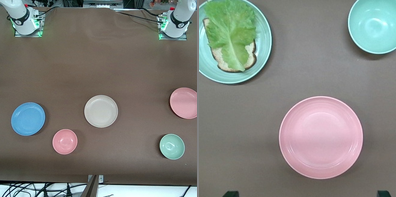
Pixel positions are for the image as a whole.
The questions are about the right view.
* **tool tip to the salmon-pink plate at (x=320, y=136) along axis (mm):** 399
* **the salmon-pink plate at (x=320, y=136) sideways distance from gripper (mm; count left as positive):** -3
